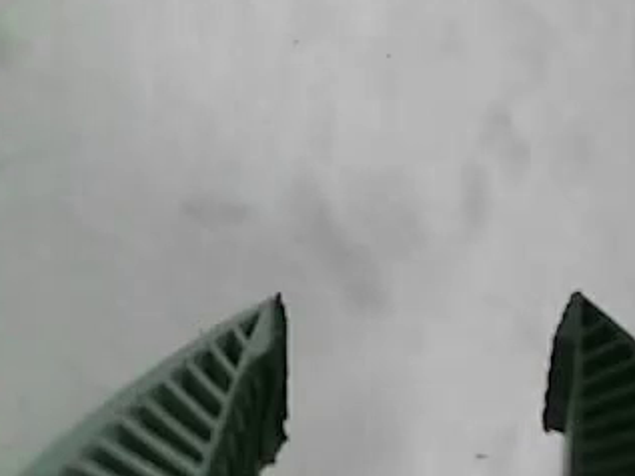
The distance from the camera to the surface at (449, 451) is 18.2 centimetres.
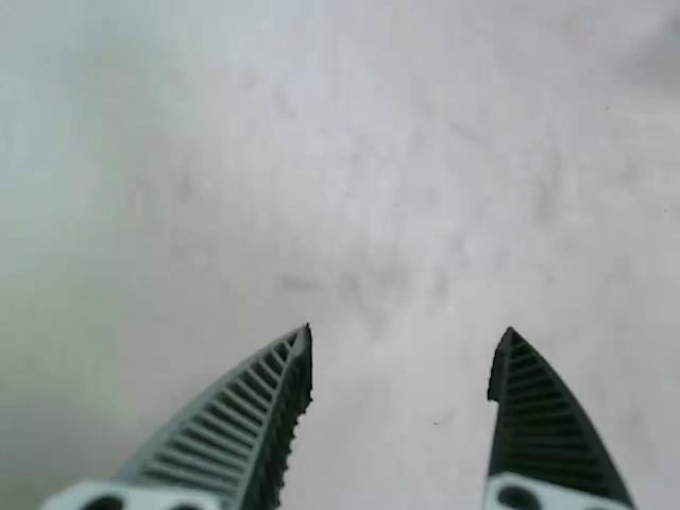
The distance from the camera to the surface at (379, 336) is 16.1 centimetres.
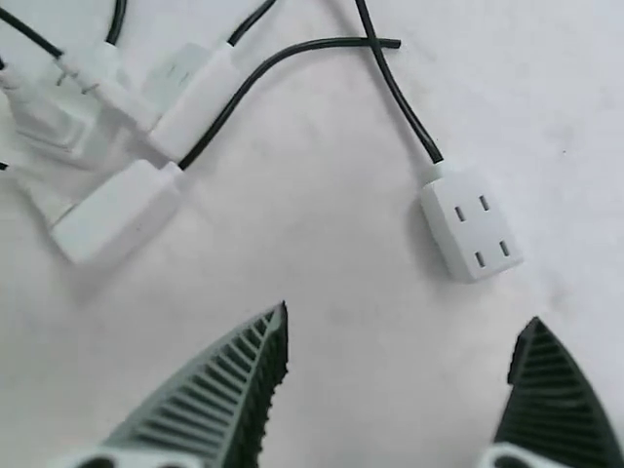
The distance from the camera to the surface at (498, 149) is 21.7 centimetres.
